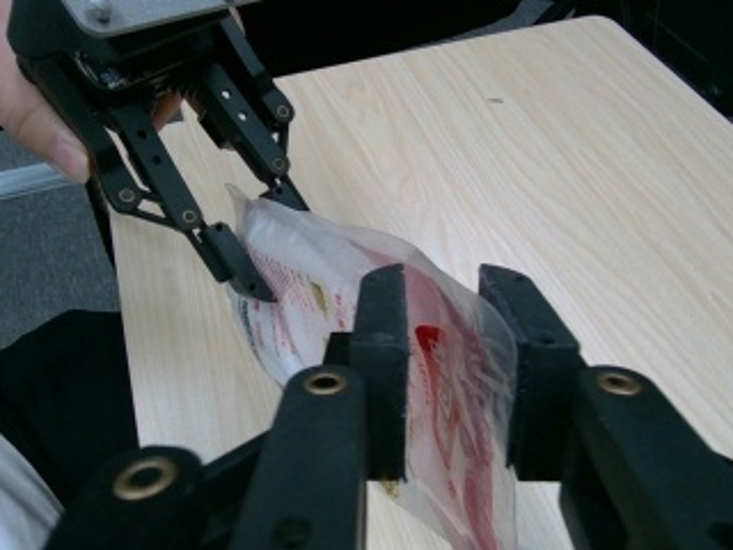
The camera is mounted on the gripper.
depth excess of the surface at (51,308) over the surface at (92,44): 92.5 cm
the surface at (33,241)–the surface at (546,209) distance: 119.3 cm
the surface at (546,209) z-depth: 42.3 cm
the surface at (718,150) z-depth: 46.3 cm
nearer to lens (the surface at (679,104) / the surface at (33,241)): the surface at (679,104)
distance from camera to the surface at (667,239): 40.5 cm
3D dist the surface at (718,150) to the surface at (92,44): 52.7 cm
